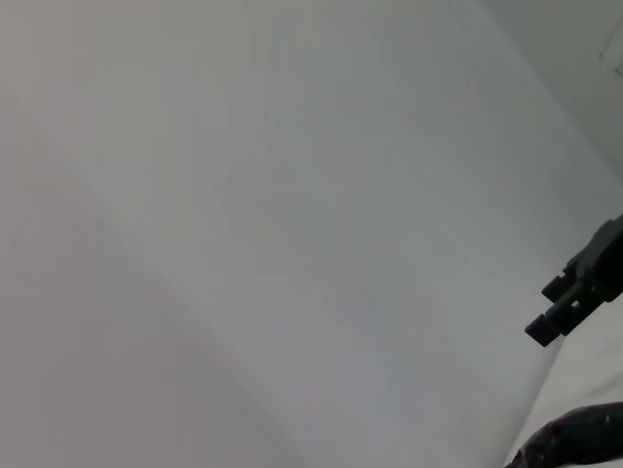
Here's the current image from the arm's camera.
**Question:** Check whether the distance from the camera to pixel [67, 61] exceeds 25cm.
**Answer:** Yes.

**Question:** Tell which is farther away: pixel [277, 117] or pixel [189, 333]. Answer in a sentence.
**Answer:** Pixel [277, 117] is more distant.

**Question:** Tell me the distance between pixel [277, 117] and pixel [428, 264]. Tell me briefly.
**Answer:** Approximately 17.9cm.

